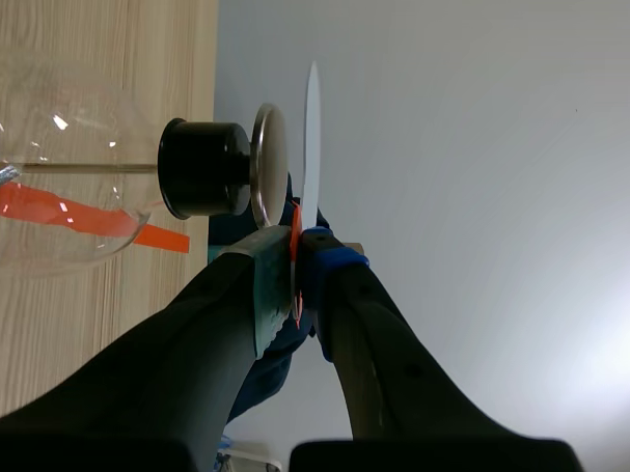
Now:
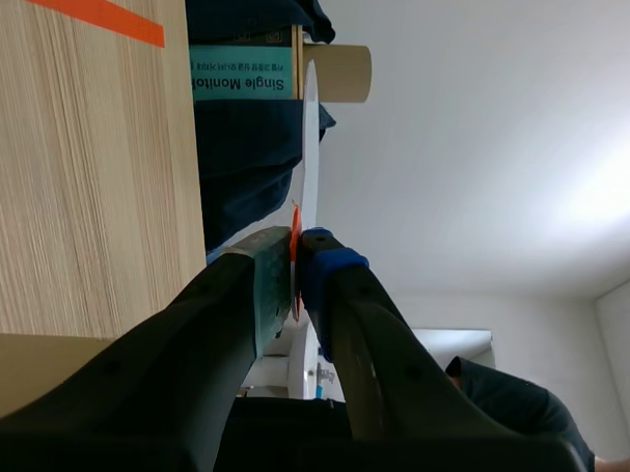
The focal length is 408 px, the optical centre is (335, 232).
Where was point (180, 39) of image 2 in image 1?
[201, 245]
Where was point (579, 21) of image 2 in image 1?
[543, 214]
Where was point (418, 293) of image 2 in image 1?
out of view
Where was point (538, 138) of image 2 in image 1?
[529, 314]
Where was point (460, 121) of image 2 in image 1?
[452, 300]
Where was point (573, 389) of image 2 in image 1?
out of view
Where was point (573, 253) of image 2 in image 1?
[595, 435]
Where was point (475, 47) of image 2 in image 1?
[457, 236]
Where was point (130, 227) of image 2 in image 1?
hidden
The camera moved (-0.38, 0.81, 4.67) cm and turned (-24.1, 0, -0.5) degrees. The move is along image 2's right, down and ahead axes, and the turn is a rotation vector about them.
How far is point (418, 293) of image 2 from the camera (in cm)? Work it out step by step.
Match in image 1: out of view, so can't triangulate
Depth ~ 246.6 cm
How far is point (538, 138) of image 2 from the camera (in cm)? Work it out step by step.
Match in image 1: (529, 314)
Lens distortion: small
Corrected for the turn = (529, 314) rotated by (24.1, 0, 0.5) degrees = (530, 142)
Shift in x = 530 - 538 = -8 px, too small to triangulate
Depth ~ 124.8 cm
